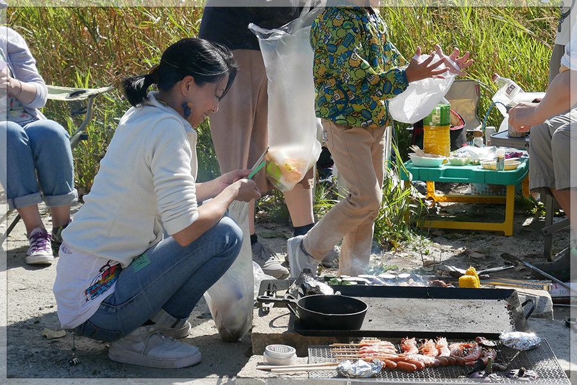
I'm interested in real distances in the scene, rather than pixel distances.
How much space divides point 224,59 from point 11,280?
2.10 meters

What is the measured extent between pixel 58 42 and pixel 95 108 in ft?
3.83

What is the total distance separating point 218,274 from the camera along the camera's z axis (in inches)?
114

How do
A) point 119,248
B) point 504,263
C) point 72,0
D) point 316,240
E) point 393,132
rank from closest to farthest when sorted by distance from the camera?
point 119,248 → point 316,240 → point 504,263 → point 393,132 → point 72,0

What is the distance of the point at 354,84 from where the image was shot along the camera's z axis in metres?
3.37

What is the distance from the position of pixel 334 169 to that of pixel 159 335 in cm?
257

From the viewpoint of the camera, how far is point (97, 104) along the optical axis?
6.62m

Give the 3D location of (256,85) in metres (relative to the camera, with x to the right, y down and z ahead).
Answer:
(-0.20, -0.67, 4.14)

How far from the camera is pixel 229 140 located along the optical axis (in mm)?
4109

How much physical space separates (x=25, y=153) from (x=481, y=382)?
10.4 feet

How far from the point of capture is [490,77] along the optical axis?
6.34 metres

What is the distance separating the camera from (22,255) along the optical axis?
4387mm

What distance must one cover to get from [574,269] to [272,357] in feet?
7.54

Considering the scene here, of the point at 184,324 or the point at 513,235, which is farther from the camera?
the point at 513,235

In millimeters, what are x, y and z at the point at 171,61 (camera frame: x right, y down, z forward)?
(-485, -543, 2729)

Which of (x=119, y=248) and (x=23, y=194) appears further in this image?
(x=23, y=194)

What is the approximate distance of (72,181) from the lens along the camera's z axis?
14.6 feet

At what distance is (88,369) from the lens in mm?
2838

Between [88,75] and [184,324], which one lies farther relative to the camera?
[88,75]

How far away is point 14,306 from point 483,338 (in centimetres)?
243

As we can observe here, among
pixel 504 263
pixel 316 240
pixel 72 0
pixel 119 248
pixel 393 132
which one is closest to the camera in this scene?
pixel 119 248

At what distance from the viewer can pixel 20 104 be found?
14.4ft

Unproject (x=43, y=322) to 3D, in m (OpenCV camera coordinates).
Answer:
(-1.25, 0.66, 3.37)
